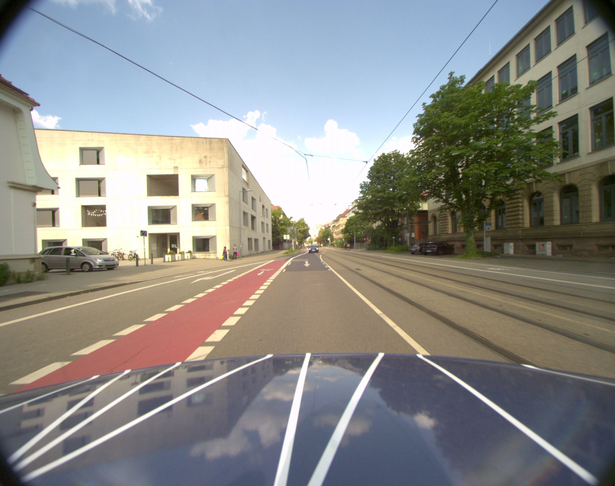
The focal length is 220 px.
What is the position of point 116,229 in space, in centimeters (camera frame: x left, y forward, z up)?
(2146, 2411, 180)

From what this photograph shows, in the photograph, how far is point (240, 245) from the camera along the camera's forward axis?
27916mm

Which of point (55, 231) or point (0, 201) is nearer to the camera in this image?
point (0, 201)

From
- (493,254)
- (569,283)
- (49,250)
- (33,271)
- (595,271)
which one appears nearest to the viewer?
(569,283)

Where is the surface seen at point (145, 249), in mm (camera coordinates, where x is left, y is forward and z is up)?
(18251, 24161, -492)

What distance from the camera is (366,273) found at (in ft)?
37.3

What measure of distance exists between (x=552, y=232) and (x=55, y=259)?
34609mm

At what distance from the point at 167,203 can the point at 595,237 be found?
36.5 metres

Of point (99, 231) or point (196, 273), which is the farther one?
point (99, 231)

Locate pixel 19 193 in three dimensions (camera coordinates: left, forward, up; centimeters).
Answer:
(1248, 933, 226)

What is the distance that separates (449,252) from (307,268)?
1852 centimetres

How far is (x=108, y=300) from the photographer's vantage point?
729cm

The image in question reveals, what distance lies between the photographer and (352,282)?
9101 mm

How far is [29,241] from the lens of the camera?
964cm

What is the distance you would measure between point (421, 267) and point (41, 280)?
65.1ft

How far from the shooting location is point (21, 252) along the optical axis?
9.40m

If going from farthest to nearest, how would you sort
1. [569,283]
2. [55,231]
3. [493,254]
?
[55,231]
[493,254]
[569,283]

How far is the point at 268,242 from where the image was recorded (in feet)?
157

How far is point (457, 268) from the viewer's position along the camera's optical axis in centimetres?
1285

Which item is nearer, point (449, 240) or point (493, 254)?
point (493, 254)

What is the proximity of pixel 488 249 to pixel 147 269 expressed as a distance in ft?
93.4

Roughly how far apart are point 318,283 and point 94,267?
13.8 metres

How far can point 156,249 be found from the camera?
83.0 feet
